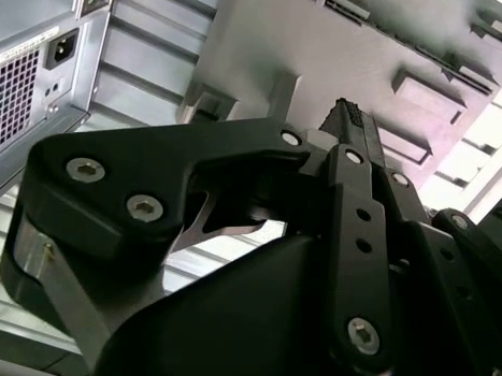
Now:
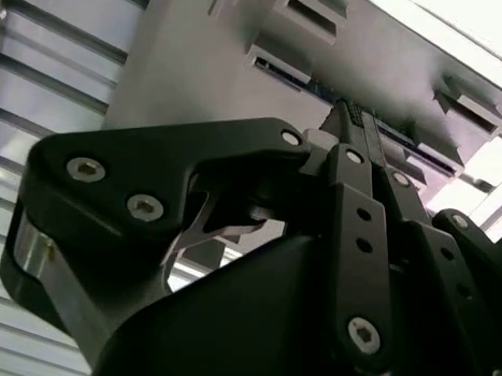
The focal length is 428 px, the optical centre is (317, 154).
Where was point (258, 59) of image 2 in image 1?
[327, 0]
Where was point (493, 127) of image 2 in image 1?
out of view
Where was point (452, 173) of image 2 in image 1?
[489, 92]
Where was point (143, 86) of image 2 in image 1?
[229, 36]
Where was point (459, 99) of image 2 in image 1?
[493, 24]
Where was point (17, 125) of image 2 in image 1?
[123, 78]
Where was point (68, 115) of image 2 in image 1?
[165, 67]
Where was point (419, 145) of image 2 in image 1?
[460, 68]
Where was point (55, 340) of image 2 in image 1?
hidden
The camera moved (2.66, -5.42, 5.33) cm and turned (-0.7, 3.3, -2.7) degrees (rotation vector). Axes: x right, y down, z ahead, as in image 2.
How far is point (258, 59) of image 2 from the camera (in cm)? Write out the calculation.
Match in image 1: (327, 0)
Lens distortion: small
With the camera's turn undone = (327, 0) rotated by (0.7, -3.3, 2.7) degrees = (310, -6)
Parallax in y = -6 − 59 = -65 px
Pixels from centre = -6 − 154 = -160 px
Depth = (focal length × move down − pixels from centre × move ahead) / parallax = (428 × (-5.42) − (-160) × 5.33) / (-65) = (-2319.76 − (-852.8)) / (-65) = -1466.96 / (-65) = 22.6 cm
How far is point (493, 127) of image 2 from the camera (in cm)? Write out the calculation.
Match in image 1: out of view, so can't triangulate
Depth ≈ 24.3 cm
